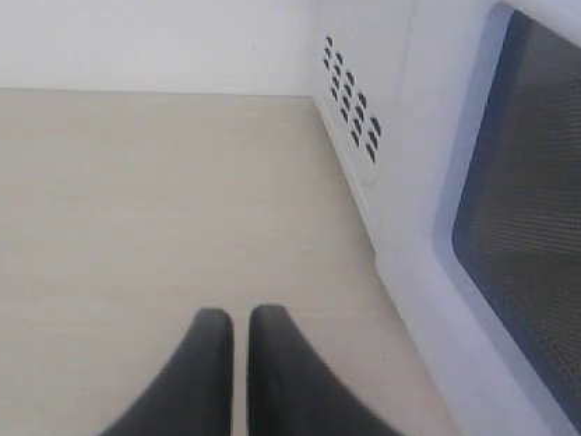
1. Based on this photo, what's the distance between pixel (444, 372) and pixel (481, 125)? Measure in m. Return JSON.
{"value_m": 0.125}
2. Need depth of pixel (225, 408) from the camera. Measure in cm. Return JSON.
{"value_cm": 8.1}
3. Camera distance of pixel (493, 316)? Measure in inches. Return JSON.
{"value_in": 12.4}
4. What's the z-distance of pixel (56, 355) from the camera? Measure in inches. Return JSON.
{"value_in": 14.3}
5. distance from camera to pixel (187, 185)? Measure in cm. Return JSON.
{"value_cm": 52.4}
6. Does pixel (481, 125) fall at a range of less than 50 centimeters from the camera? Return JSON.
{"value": true}
